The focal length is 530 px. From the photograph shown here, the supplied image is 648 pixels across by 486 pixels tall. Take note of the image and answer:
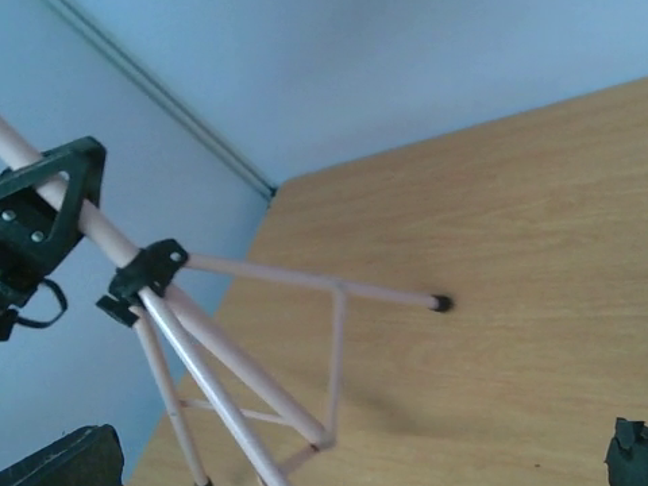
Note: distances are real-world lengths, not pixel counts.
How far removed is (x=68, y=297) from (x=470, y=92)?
2.224 feet

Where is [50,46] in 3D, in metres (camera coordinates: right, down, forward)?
(-0.434, -0.312, 0.884)

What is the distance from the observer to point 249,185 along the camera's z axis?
1.10m

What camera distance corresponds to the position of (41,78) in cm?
86.9

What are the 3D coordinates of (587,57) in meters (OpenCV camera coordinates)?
(0.307, -0.216, 0.602)

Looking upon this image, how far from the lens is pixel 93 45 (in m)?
0.92

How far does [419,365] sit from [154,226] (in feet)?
1.93

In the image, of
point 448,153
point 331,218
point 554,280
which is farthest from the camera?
point 331,218

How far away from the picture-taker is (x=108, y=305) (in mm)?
392

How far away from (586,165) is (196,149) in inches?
28.04

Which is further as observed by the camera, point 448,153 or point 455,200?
point 448,153

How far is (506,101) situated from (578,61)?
110 millimetres

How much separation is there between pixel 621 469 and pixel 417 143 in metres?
0.77

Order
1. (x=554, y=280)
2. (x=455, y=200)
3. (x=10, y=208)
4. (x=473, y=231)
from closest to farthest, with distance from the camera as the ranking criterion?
(x=10, y=208) < (x=554, y=280) < (x=473, y=231) < (x=455, y=200)

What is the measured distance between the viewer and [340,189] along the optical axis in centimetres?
89.7

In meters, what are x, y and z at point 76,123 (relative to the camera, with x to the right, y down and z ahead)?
(-0.401, -0.193, 0.896)

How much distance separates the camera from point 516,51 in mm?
633

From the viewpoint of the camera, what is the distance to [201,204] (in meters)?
1.03

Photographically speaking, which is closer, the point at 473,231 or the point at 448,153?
the point at 473,231

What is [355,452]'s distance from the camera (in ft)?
1.80

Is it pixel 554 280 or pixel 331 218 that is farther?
pixel 331 218

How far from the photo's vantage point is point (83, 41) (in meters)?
0.92

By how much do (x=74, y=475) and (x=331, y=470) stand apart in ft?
1.71
